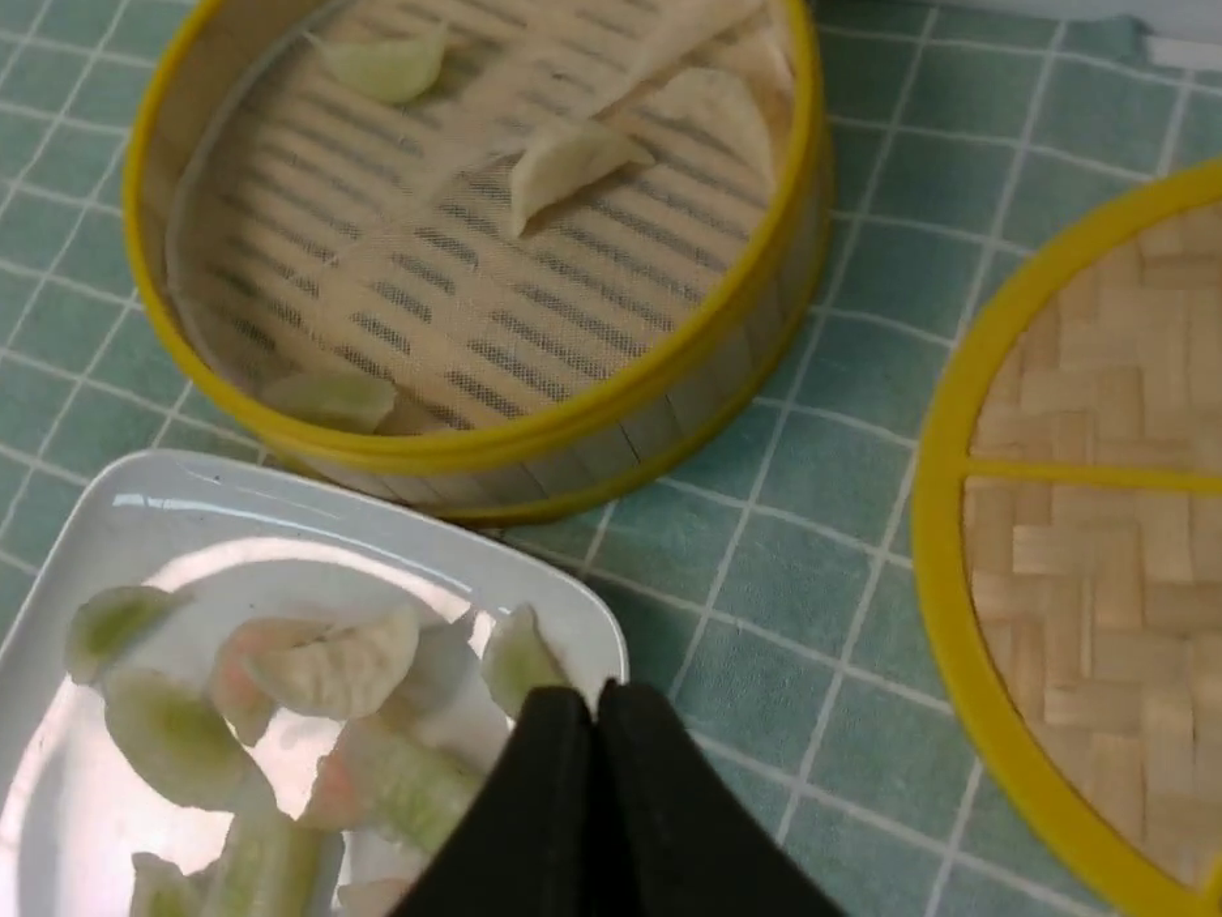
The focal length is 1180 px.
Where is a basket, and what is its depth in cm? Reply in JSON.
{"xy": [571, 366], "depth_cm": 41.3}
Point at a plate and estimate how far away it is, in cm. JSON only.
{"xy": [193, 523], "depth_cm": 44.9}
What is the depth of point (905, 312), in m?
0.429
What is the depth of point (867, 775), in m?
0.375
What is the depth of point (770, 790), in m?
0.379
